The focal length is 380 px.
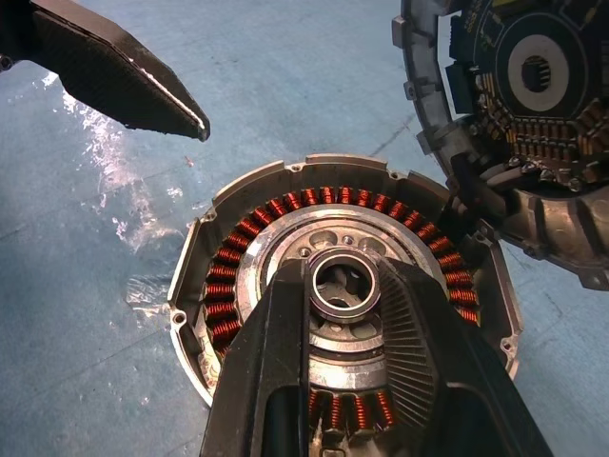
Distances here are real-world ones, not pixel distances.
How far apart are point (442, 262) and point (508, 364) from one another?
0.034 meters

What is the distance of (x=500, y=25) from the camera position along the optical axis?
0.267 feet

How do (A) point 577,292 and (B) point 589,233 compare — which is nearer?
(B) point 589,233

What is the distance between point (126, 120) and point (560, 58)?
0.107 m

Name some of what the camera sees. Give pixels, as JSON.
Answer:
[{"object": "small thin ring", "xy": [342, 285]}]

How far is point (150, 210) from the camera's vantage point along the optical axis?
0.156m

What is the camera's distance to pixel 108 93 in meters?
0.104

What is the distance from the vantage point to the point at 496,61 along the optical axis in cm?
8.7

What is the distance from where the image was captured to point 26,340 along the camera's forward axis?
0.122 m

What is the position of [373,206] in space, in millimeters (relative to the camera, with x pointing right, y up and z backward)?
(25, 8, -129)

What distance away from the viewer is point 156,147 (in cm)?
18.1

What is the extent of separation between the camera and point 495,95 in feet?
0.301

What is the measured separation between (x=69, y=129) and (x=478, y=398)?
0.206m

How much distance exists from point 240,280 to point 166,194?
0.075m

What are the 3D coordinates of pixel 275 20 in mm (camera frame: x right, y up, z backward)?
(-17, 145, -259)

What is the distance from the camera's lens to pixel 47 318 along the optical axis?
0.127 m

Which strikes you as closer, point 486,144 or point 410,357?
point 410,357

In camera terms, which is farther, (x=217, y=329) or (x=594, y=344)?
(x=594, y=344)
